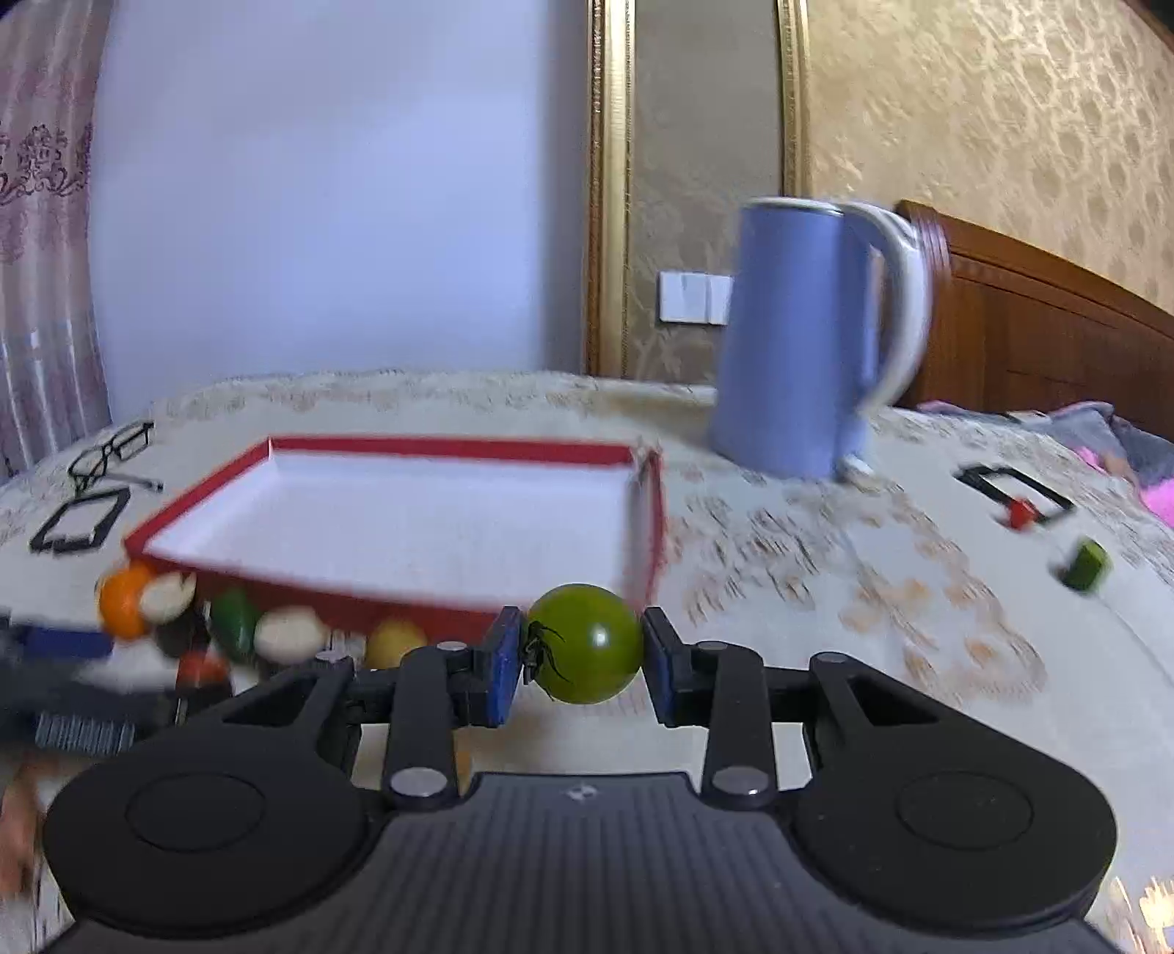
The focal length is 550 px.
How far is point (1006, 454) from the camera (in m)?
0.502
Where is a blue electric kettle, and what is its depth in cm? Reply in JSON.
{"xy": [800, 382], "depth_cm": 40.2}
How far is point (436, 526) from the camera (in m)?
0.344
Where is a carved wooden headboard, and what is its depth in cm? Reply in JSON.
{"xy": [1029, 332], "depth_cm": 88.3}
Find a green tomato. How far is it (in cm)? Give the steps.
Pixel: (588, 654)
Edge pixels: (584, 584), (584, 703)
Span in the image = 703 − 584 = 119 px
True span ≈ 2.8 cm
Distance = focal length × true span ÷ span in the image = 550 × 2.8 ÷ 119 = 12.9 cm
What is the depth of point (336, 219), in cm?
90.1
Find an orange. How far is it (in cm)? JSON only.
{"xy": [119, 591], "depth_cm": 21.0}
